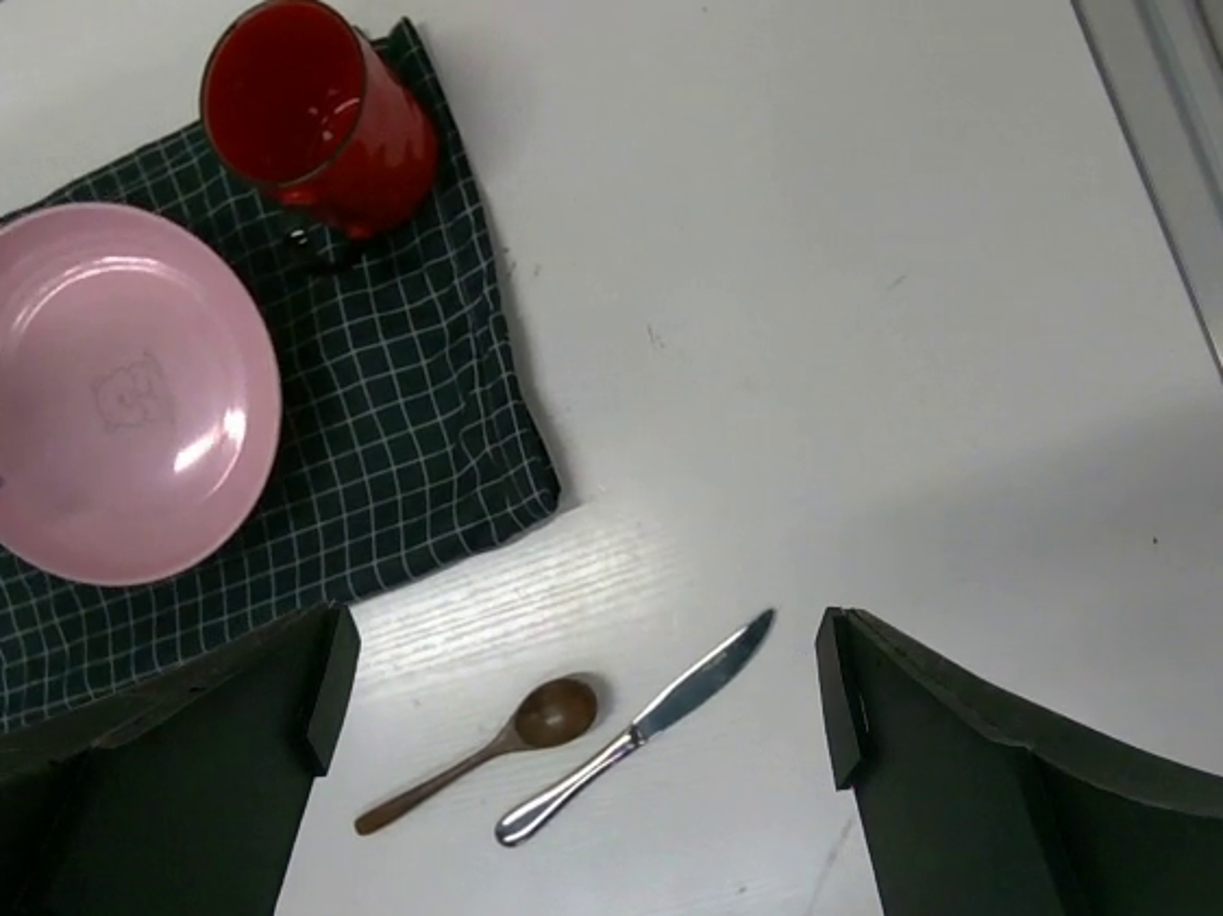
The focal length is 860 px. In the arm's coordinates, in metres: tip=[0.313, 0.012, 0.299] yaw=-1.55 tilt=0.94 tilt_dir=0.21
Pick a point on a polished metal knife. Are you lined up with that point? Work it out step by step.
Polished metal knife: pixel (699, 684)
Spot straight below the gripper: (754, 577)
Error right in the picture ≈ -0.028 m
Error up in the picture ≈ -0.053 m
Picture right, in the arm's axes = (cos(yaw), sin(yaw)) = (cos(-1.55), sin(-1.55)) = (0.021, -1.000)
Picture up, in the arm's axes = (-sin(yaw), cos(yaw)) = (1.000, 0.021)
Move = error right × picture right + error up × picture up = -0.028 × (0.021, -1.000) + (-0.053) × (1.000, 0.021) = (-0.054, 0.027) m
New position = tip + move = (0.313, 0.012) + (-0.054, 0.027) = (0.259, 0.039) m
Length of the move = √((-0.054)² + 0.027²) = 0.060 m
Lined up (within 0.02 m)? 0.060 ≥ 0.02, so no
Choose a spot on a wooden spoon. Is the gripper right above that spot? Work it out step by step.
Wooden spoon: pixel (556, 712)
Spot straight below the gripper: (754, 577)
Error right in the picture ≈ -0.097 m
Error up in the picture ≈ -0.068 m
Picture right, in the arm's axes = (cos(yaw), sin(yaw)) = (cos(-1.55), sin(-1.55)) = (0.021, -1.000)
Picture up, in the arm's axes = (-sin(yaw), cos(yaw)) = (1.000, 0.021)
Move = error right × picture right + error up × picture up = -0.097 × (0.021, -1.000) + (-0.068) × (1.000, 0.021) = (-0.070, 0.096) m
New position = tip + move = (0.313, 0.012) + (-0.070, 0.096) = (0.243, 0.108) m
Length of the move = √((-0.070)² + 0.096²) = 0.119 m
Lined up (within 0.02 m)? 0.119 ≥ 0.02, so no
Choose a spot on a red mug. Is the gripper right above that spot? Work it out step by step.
Red mug: pixel (307, 118)
Spot straight below the gripper: (754, 577)
Error right in the picture ≈ -0.229 m
Error up in the picture ≈ 0.243 m
Picture right, in the arm's axes = (cos(yaw), sin(yaw)) = (cos(-1.55), sin(-1.55)) = (0.021, -1.000)
Picture up, in the arm's axes = (-sin(yaw), cos(yaw)) = (1.000, 0.021)
Move = error right × picture right + error up × picture up = -0.229 × (0.021, -1.000) + 0.243 × (1.000, 0.021) = (0.238, 0.234) m
New position = tip + move = (0.313, 0.012) + (0.238, 0.234) = (0.551, 0.246) m
Length of the move = √(0.238² + 0.234²) = 0.334 m
Lined up (within 0.02 m)? 0.334 ≥ 0.02, so no
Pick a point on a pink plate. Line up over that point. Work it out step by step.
Pink plate: pixel (101, 368)
Spot straight below the gripper: (754, 577)
Error right in the picture ≈ -0.353 m
Error up in the picture ≈ 0.114 m
Picture right, in the arm's axes = (cos(yaw), sin(yaw)) = (cos(-1.55), sin(-1.55)) = (0.021, -1.000)
Picture up, in the arm's axes = (-sin(yaw), cos(yaw)) = (1.000, 0.021)
Move = error right × picture right + error up × picture up = -0.353 × (0.021, -1.000) + 0.114 × (1.000, 0.021) = (0.107, 0.355) m
New position = tip + move = (0.313, 0.012) + (0.107, 0.355) = (0.420, 0.367) m
Length of the move = √(0.107² + 0.355²) = 0.371 m
Lined up already (within 0.02 m)? 0.371 ≥ 0.02, so no
